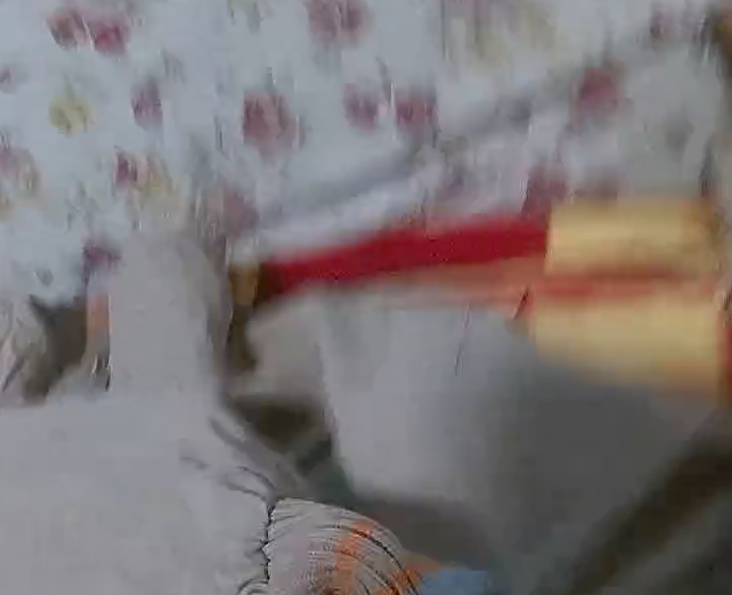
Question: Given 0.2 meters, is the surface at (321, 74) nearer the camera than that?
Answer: nope

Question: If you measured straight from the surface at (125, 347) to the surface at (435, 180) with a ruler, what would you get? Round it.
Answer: approx. 0.15 meters

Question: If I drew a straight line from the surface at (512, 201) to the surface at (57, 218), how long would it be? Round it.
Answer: approx. 0.23 meters

